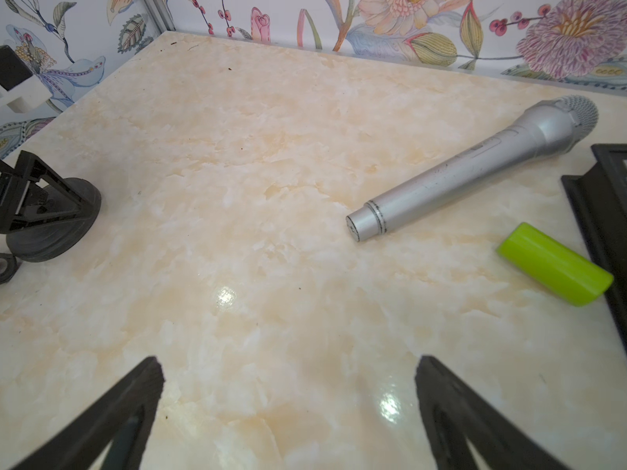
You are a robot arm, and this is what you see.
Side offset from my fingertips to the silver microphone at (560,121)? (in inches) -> right 9.5
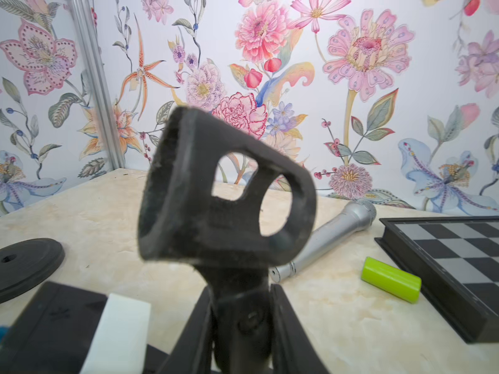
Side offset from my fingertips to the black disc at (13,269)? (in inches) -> left 12.4
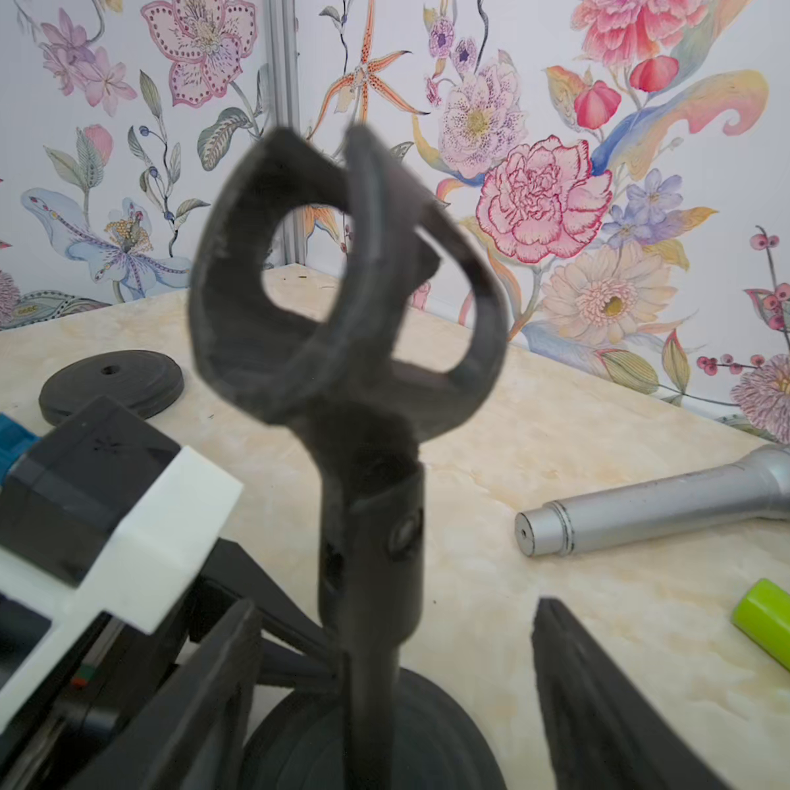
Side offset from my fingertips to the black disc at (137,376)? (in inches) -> left 9.5
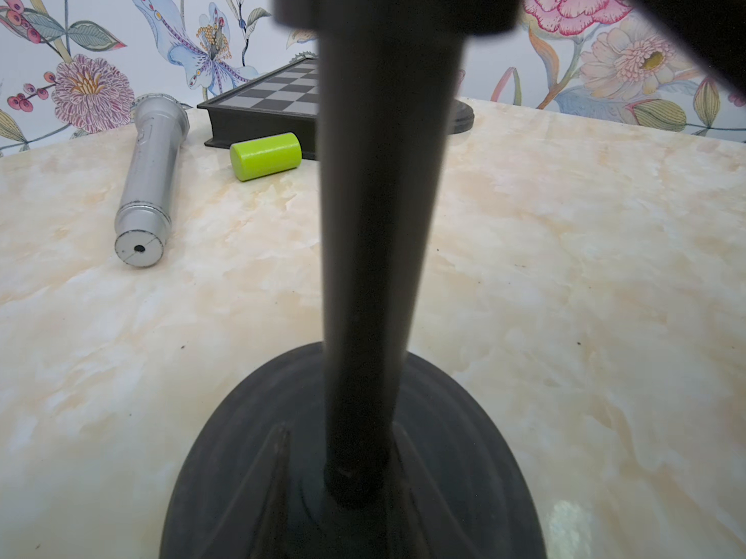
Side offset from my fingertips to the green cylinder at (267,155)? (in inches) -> left 2.5
